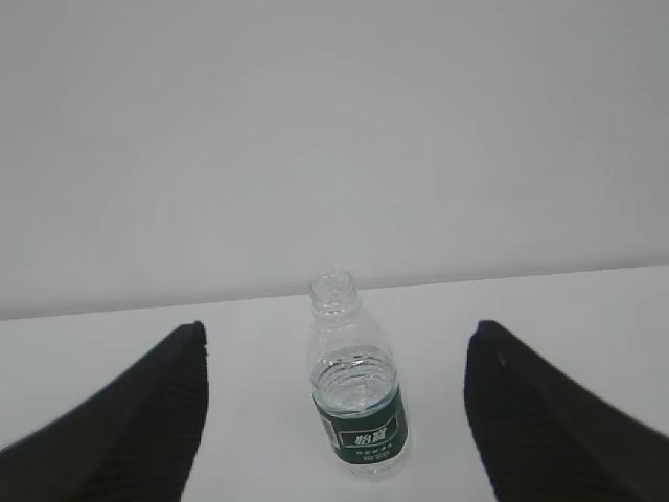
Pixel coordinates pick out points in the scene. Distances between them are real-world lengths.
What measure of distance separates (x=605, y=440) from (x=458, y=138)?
1.417 feet

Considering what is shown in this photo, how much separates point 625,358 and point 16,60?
1.928 ft

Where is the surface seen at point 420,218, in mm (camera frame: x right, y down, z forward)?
(88, -15, 539)

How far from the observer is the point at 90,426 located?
0.077 meters

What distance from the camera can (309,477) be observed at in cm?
40.2

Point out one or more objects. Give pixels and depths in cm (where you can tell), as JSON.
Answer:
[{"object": "water bottle", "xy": [355, 393]}, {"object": "white table", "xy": [252, 355], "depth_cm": 52.1}]

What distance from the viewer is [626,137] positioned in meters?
0.468

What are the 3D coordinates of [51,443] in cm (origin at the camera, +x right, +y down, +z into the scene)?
(-4.0, 3.0, 7.2)

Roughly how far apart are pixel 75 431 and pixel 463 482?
363mm

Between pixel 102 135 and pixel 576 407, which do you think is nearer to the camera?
pixel 576 407

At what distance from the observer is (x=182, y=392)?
0.102m

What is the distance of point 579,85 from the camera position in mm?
442

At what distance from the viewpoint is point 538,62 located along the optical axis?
43.1cm

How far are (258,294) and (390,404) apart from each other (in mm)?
299

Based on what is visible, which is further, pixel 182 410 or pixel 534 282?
pixel 534 282

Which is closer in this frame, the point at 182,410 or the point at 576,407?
the point at 576,407

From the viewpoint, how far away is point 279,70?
0.447m

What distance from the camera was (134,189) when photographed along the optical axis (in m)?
0.535
